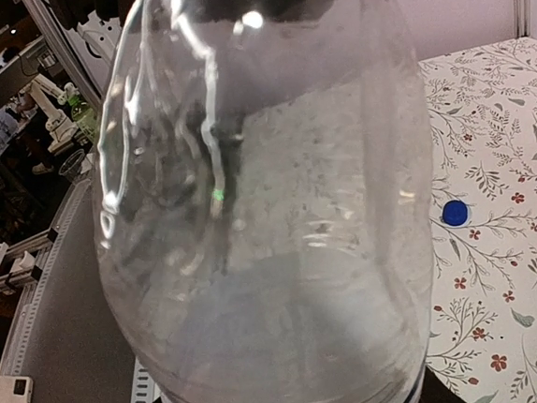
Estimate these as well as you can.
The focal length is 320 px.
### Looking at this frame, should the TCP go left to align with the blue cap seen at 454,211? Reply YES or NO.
NO

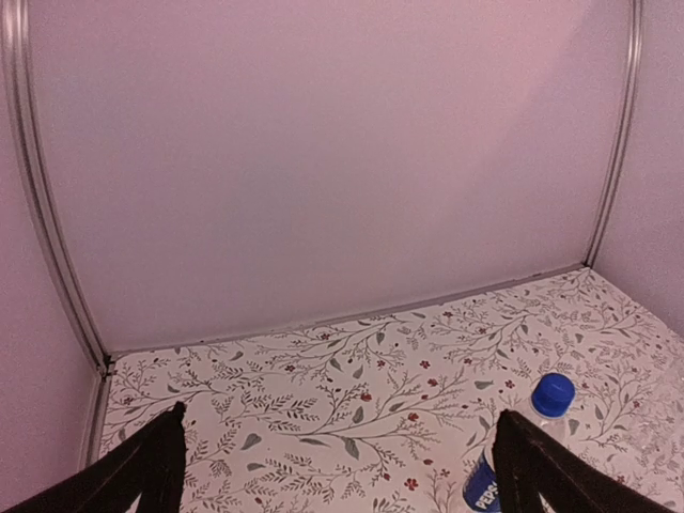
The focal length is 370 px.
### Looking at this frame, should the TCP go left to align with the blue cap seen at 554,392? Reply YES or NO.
NO

